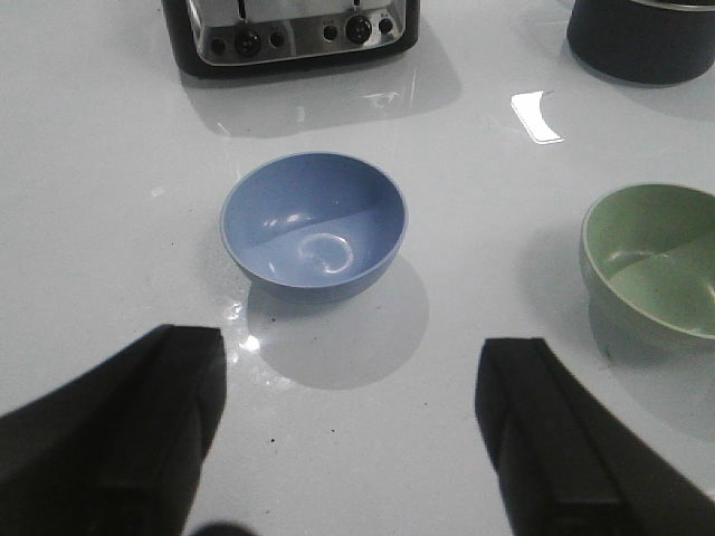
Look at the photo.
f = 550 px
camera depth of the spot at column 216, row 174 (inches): 19.8
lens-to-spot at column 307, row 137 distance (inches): 21.1
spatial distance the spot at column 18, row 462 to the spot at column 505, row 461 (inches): 2.9
